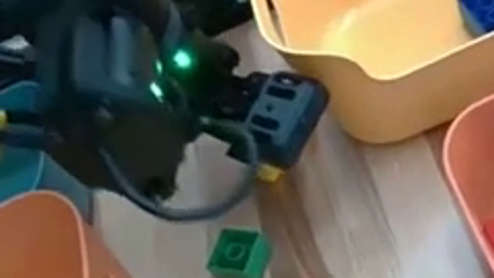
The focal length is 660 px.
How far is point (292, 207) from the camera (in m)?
0.477
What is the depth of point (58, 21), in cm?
29.0
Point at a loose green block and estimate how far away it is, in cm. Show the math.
Position in the image: (237, 258)
Edges: (215, 246), (267, 264)
Size in the image = sqrt((267 - 215)**2 + (264 - 246)**2) = 55 px
Actual size ~ 3.9 cm
Depth = focal length * actual size / size in the image = 660 * 3.9 / 55 = 46.8 cm
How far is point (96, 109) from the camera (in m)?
0.280
